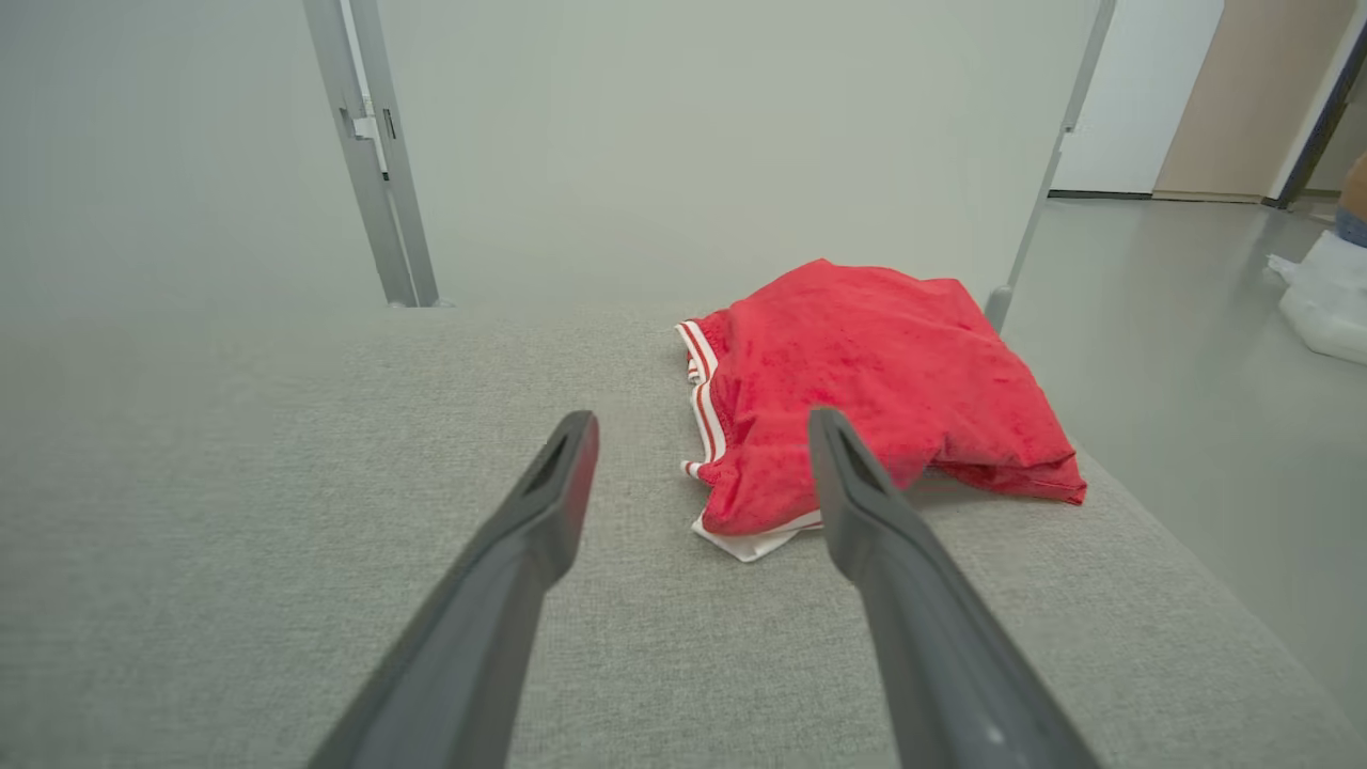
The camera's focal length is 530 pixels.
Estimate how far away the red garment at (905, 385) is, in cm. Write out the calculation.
Real size ≈ 19.8 cm
Edge pixels: (694, 406), (1030, 374)
Size in pixels = √((1030 − 694)² + (406 − 374)²) = 338 px
Distance = focal length × real size / size in pixels = 530 × 19.8 / 338 = 31.0 cm
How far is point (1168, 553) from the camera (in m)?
0.265
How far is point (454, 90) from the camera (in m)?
0.662
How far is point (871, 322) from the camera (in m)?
0.294
